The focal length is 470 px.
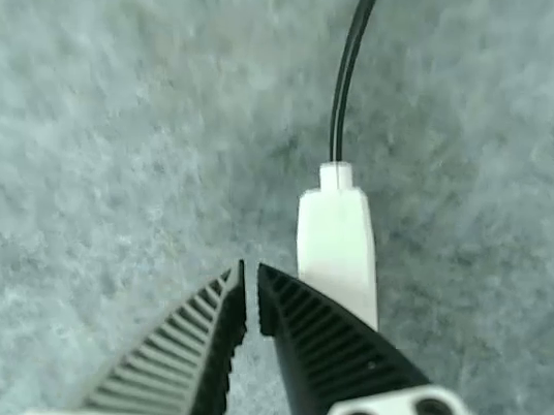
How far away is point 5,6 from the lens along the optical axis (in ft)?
0.459

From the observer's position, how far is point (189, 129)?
0.477 ft

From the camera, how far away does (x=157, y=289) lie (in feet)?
0.523

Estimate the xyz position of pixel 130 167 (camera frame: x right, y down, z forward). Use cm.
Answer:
(-4.6, -1.3, 14.9)

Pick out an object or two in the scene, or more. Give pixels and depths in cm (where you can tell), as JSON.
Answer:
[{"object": "smooth white rectangular block", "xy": [336, 244]}, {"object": "thin black cord", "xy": [352, 59]}, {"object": "fuzzy grey mat", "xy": [90, 100], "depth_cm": 14.5}]

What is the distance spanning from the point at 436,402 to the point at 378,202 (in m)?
0.079

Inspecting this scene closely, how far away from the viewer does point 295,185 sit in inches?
5.86

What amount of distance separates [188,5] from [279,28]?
0.090ft

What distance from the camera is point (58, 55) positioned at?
0.142 metres

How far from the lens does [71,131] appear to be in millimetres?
147

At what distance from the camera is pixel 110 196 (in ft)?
0.499

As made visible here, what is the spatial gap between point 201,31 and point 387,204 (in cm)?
7.8

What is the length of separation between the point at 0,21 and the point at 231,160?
0.080 meters

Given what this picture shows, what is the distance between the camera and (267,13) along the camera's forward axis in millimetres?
137

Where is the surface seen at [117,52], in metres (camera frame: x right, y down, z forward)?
(-0.048, -0.047, 0.141)
